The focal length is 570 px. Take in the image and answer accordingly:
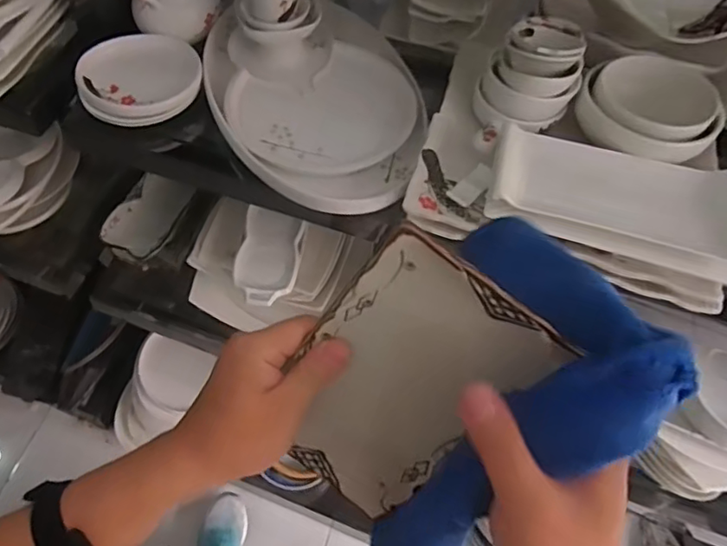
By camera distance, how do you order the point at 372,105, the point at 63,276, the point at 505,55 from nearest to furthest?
the point at 505,55
the point at 372,105
the point at 63,276

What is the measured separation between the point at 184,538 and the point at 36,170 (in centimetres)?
93.0

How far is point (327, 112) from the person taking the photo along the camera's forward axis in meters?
0.80

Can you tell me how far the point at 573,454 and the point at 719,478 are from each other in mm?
710

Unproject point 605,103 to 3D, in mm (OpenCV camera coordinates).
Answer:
(282, -205, 748)

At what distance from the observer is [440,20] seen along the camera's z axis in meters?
0.86

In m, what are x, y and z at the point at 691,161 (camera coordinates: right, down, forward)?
(0.388, -0.138, 0.782)

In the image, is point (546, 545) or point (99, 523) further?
point (99, 523)

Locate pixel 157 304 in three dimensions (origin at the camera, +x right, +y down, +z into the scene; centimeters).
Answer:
(-43.1, 6.6, 113.6)

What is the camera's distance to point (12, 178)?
0.97 m

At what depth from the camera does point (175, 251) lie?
1021 millimetres

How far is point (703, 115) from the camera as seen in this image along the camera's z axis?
730 millimetres

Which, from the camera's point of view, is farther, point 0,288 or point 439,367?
point 0,288

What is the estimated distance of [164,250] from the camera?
39.38 inches

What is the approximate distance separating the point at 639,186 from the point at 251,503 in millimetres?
1117

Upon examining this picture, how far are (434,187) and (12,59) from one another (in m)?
0.62

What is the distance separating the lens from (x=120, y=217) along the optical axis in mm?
1003

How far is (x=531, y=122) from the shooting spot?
0.75 m

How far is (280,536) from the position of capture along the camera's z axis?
4.620 feet

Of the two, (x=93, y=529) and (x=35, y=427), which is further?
(x=35, y=427)

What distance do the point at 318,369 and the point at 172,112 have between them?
55.8 cm

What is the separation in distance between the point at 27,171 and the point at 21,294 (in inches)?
19.53

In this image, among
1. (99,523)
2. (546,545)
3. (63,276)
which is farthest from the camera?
(63,276)
